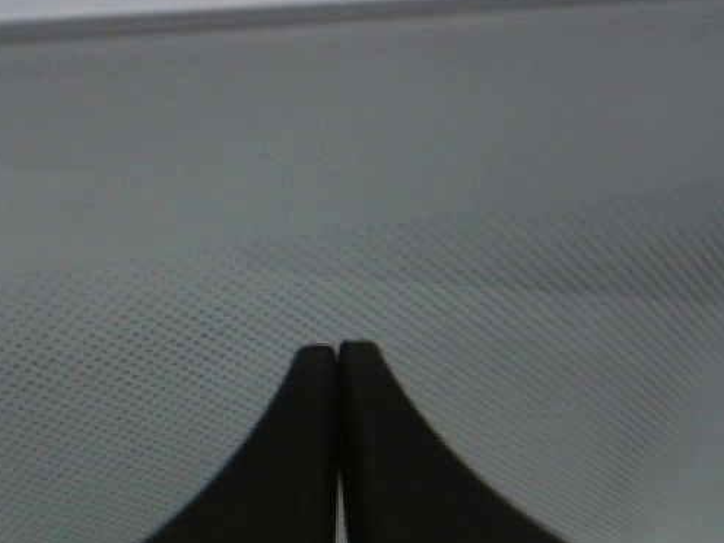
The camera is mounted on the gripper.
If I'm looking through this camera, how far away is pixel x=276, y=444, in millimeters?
Close to 86 mm.

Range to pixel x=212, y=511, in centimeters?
Its depth is about 7.2 cm.

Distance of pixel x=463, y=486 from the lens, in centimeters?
Its depth is about 7.7 cm.

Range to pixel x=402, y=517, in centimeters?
Close to 7.1 cm.

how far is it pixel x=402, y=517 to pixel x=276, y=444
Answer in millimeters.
Close to 21 mm.

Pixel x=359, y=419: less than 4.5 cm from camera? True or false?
false

